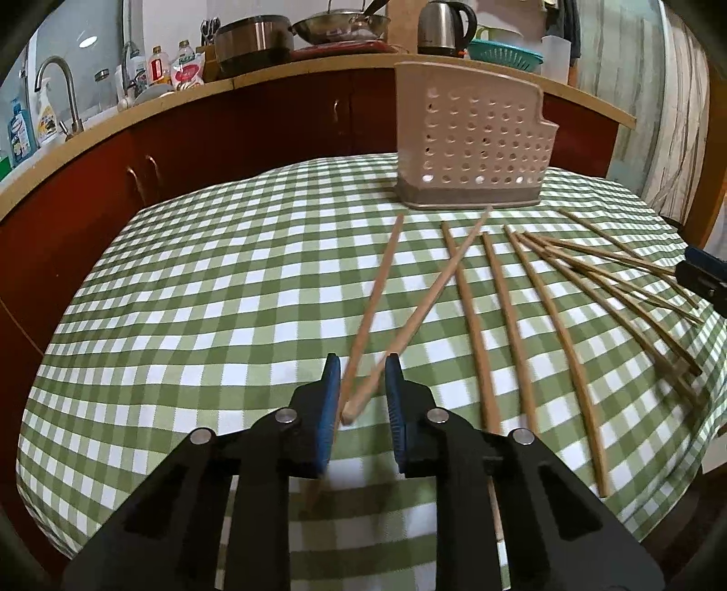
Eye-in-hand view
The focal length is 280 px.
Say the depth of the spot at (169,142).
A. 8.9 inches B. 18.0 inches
B. 18.0 inches
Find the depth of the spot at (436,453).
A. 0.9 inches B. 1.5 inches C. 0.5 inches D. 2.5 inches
D. 2.5 inches
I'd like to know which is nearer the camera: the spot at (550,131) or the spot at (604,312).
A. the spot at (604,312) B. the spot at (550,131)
A. the spot at (604,312)
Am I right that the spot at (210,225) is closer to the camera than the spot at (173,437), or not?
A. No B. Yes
A. No
